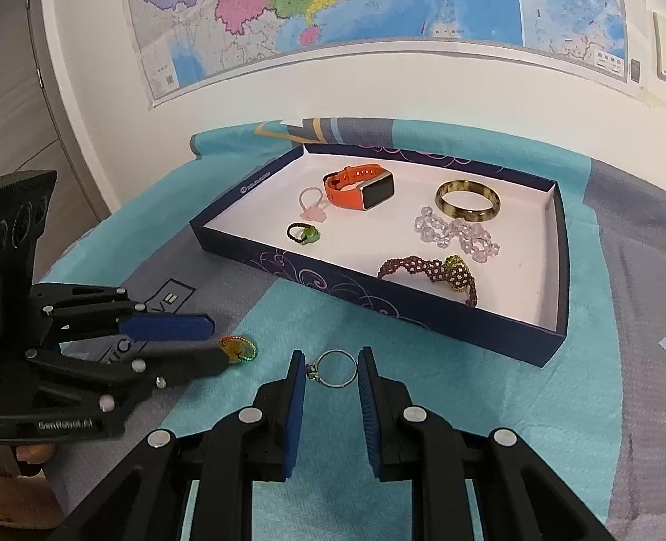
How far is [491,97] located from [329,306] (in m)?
0.30

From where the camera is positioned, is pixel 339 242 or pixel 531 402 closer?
pixel 531 402

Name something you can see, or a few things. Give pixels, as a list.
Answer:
- silver ring (335, 369)
- bedspread (620, 388)

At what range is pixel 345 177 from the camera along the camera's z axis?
0.30 meters

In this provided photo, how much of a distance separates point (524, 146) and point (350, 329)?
29.1cm

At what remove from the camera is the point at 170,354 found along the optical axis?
0.13 m

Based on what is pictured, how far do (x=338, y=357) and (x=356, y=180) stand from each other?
8.11 inches

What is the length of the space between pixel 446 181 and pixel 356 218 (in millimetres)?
106

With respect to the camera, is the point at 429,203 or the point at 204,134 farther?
the point at 204,134

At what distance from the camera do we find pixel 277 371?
163 mm

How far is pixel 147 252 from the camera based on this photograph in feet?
0.95

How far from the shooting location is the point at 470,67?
0.26 meters

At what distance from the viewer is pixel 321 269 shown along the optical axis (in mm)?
183

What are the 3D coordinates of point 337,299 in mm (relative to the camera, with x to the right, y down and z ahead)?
(3, 19, 197)

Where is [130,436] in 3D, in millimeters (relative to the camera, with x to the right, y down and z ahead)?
(-128, 103, 135)

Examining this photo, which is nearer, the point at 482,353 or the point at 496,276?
the point at 482,353

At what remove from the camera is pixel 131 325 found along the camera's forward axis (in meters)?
0.14

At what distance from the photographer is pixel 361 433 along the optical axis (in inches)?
5.09
